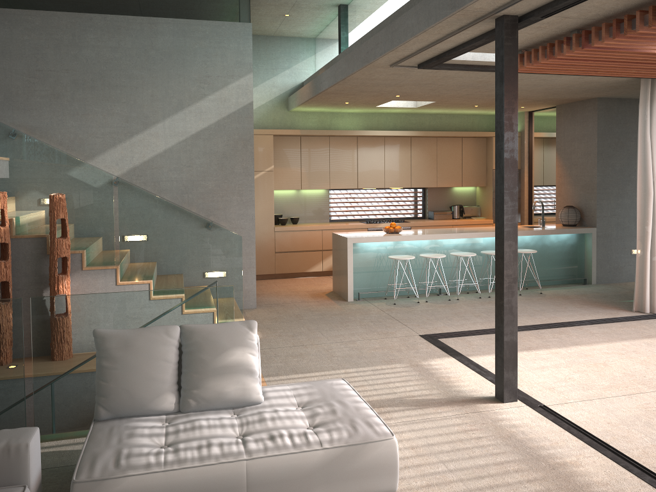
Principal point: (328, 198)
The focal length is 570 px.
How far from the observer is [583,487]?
3169 millimetres

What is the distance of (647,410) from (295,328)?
11.8 ft

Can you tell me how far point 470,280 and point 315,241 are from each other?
9.04 feet

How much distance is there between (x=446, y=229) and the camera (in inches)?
356

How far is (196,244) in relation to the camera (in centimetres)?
607

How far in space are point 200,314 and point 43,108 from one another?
425cm

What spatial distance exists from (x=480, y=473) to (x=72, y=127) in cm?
595

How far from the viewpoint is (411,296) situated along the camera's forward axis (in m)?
8.20

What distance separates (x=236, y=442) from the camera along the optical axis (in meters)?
2.90

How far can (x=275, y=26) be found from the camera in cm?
957

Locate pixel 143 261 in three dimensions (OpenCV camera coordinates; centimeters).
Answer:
(-193, 66, 594)

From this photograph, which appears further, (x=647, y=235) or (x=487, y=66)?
(x=647, y=235)

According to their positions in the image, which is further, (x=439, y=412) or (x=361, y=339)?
(x=361, y=339)

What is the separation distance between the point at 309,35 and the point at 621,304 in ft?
21.8

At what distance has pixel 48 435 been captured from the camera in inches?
149

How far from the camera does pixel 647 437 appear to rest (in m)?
3.80

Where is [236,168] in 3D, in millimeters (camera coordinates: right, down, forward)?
(-1212, -400, 7466)

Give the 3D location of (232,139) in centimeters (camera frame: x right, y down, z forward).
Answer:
(-125, -78, 744)

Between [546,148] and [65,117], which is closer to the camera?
[65,117]

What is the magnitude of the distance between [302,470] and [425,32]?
137 inches

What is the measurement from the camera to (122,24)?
7.04 m

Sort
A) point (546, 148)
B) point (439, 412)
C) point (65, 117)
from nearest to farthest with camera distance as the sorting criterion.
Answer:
point (439, 412) < point (65, 117) < point (546, 148)

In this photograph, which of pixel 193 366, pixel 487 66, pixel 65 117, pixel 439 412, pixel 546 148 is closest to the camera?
pixel 193 366
